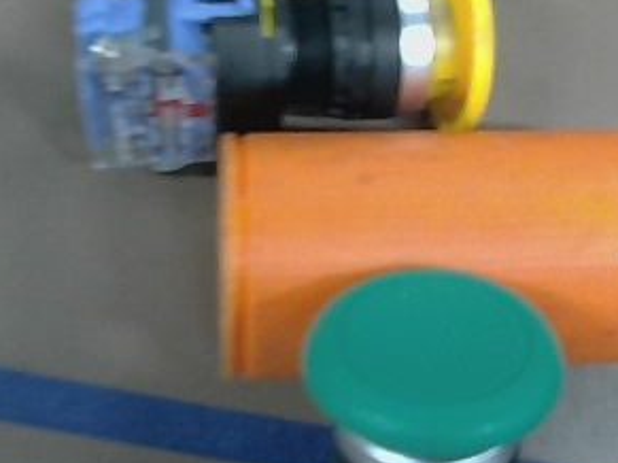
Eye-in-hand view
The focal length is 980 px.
* **deeper object, point <149, 219> vs point <134, 32>:** point <149, 219>
* **farther one between point <430, 181> and point <576, 368>:** point <576, 368>
* **farther one between point <149, 336> and point <245, 179>:** point <149, 336>
* **point <22, 349> depth (from camera):** 203 mm
* **point <134, 32> to point <245, 179> dist:** 33 mm
